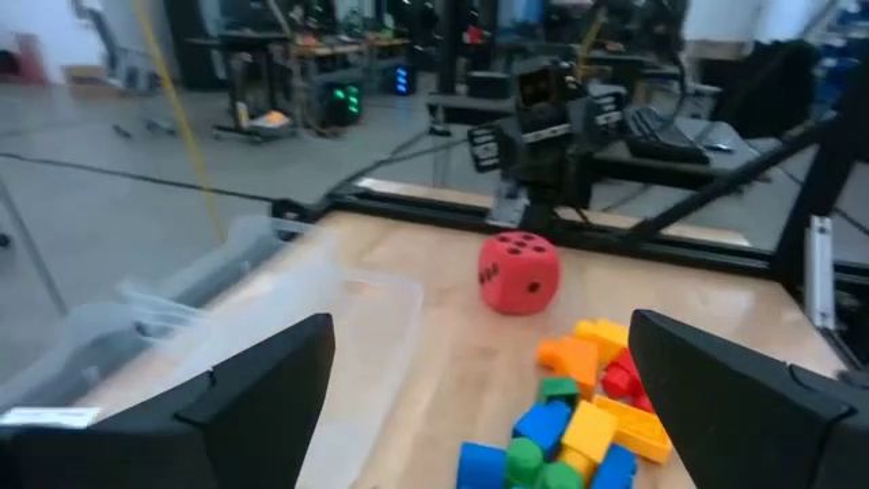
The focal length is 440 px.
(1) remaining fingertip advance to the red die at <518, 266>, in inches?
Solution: 14.7 in.
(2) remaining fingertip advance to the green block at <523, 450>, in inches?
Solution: 6.2 in.
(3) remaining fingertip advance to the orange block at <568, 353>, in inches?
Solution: 10.8 in.
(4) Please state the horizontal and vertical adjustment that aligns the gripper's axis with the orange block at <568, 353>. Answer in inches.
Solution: Right 4.6 in and down 7.4 in.
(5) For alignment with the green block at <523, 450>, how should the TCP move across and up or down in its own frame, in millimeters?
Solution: Right 52 mm and down 195 mm.
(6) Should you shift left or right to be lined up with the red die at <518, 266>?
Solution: Right.
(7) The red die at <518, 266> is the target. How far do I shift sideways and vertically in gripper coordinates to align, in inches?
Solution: Right 3.2 in and down 5.4 in.
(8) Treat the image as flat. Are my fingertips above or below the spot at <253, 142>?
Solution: Below.
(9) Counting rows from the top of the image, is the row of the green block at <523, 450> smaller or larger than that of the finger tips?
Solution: Larger.
